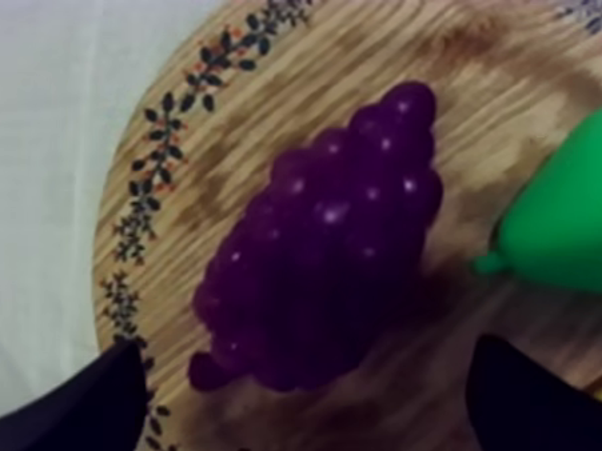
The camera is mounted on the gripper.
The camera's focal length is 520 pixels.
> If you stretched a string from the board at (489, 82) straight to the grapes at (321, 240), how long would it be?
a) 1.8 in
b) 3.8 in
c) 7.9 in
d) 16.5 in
b
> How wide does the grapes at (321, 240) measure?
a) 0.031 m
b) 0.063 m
b
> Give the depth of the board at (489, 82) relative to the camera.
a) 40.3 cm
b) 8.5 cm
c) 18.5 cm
c
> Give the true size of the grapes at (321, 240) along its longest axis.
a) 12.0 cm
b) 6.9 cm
a
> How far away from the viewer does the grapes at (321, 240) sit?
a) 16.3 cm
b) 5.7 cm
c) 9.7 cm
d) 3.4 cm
a
